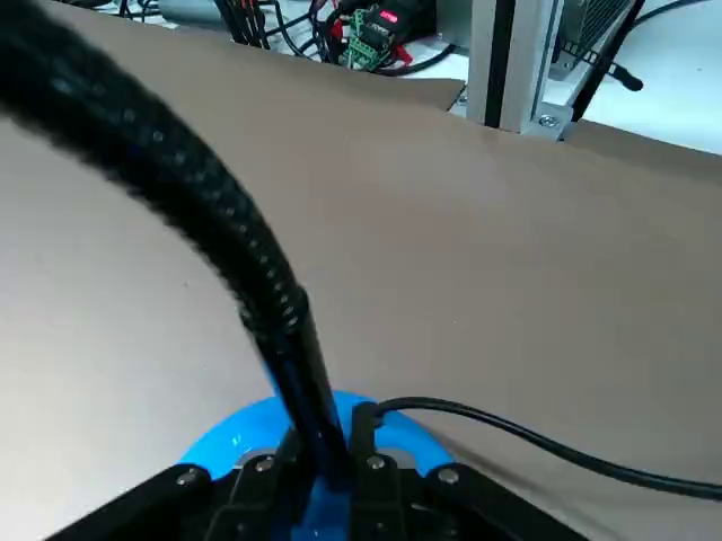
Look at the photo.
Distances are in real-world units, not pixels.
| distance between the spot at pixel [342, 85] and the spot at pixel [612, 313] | 26.2 cm |
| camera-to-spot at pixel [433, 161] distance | 28.6 cm |
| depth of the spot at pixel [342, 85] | 35.2 cm |
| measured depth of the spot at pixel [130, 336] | 24.2 cm |
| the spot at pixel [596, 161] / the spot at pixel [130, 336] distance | 29.3 cm |
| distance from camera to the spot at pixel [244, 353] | 22.6 cm |
